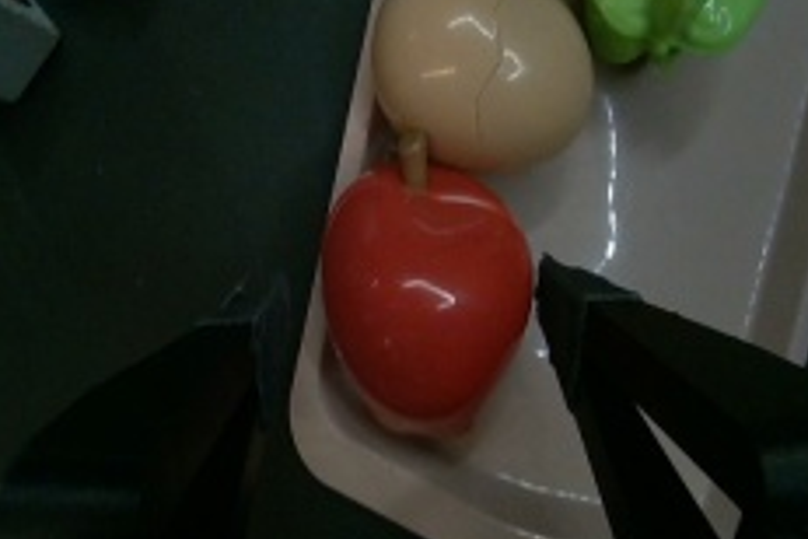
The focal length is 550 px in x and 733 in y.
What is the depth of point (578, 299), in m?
0.121
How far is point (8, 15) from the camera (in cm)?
15.4
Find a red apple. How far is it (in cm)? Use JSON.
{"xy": [428, 295], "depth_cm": 13.1}
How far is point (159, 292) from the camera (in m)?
0.181
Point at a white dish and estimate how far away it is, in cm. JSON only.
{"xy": [701, 190], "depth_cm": 18.1}
